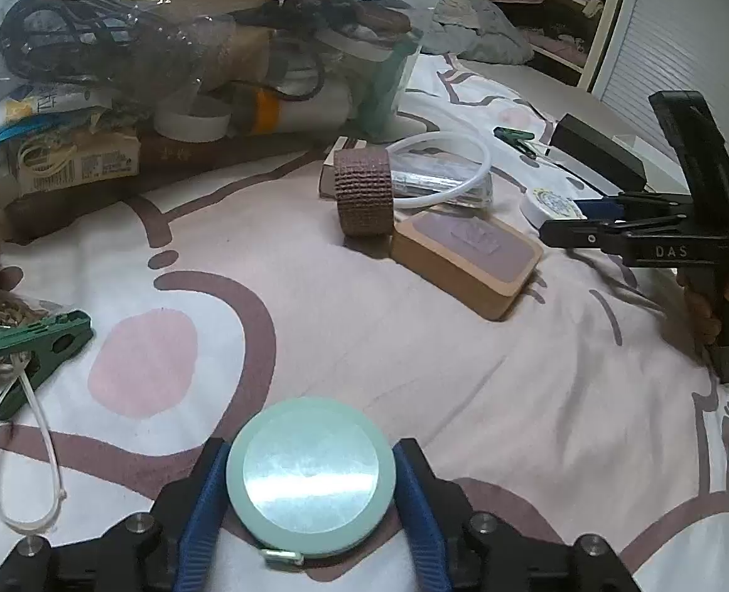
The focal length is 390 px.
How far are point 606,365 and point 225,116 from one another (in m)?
0.253

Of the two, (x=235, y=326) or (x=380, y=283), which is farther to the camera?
(x=380, y=283)

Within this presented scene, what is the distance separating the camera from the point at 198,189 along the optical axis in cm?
20.4

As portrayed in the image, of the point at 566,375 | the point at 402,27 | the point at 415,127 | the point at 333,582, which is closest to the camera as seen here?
the point at 333,582

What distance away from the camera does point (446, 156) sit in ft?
1.006

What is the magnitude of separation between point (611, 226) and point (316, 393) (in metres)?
0.203

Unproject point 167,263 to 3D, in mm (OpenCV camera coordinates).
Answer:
(-85, -17, 154)

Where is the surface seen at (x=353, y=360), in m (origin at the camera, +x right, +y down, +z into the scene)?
(-0.004, 0.023, 0.137)

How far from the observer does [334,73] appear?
0.247 metres

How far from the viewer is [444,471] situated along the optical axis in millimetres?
112

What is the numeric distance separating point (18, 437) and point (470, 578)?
137 mm

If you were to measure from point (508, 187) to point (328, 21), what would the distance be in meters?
0.182

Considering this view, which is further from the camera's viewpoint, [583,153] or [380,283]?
[583,153]

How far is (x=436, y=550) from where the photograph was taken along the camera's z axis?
0.070 m

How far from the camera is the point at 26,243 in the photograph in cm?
15.4

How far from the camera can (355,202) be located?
0.170 m

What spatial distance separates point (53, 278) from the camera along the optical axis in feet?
0.453

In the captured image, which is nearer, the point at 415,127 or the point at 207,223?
the point at 207,223

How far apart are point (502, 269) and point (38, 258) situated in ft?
0.759

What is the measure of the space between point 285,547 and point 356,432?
0.040 meters

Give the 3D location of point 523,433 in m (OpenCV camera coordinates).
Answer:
(0.059, 0.047, 0.126)

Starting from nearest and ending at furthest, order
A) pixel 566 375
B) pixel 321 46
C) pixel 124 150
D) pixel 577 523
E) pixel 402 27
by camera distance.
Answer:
pixel 577 523 < pixel 566 375 < pixel 124 150 < pixel 321 46 < pixel 402 27

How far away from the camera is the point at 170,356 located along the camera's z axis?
12.1 centimetres
